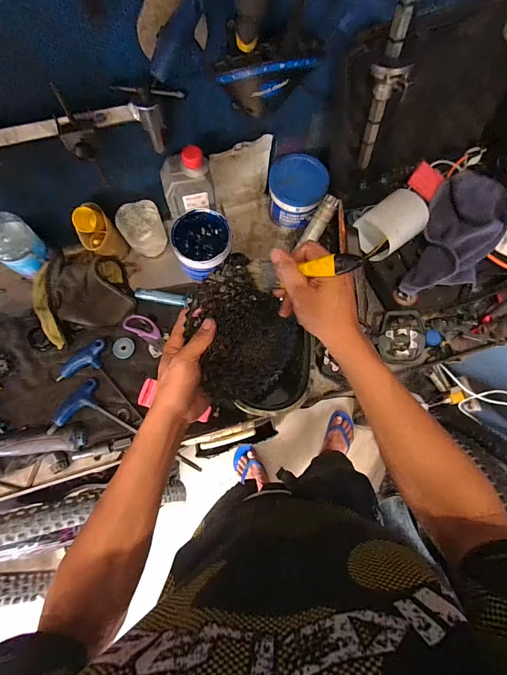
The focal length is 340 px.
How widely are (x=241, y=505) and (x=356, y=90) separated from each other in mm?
615

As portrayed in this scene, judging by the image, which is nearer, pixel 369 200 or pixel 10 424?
pixel 10 424

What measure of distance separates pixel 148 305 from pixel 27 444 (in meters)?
0.290

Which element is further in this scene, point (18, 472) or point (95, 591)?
point (18, 472)

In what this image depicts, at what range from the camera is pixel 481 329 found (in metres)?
0.613

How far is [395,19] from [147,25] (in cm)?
28.8

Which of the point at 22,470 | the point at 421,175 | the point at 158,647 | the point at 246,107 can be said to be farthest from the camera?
the point at 421,175

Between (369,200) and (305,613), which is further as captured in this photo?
(369,200)

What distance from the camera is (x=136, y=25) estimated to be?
0.370 meters

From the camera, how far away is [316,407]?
1.390 metres

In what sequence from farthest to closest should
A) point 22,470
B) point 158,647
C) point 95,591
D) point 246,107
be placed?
1. point 22,470
2. point 246,107
3. point 95,591
4. point 158,647

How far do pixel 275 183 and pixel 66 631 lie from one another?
2.210 feet

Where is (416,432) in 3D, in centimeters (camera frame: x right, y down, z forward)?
(17.2, 10.0, 36.4)

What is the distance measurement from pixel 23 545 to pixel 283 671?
1.282m

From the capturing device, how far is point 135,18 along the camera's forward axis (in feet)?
1.198

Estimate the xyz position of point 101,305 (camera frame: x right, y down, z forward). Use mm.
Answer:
(-280, -59, 629)

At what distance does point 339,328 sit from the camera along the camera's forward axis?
38.1 cm

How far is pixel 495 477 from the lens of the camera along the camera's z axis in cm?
81.2

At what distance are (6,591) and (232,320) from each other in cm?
91.7

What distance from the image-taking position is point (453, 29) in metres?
0.459

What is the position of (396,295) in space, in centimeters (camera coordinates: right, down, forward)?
(24.4, -7.1, 58.4)

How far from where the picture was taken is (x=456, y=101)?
0.577 meters

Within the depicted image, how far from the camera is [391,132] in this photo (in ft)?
1.925
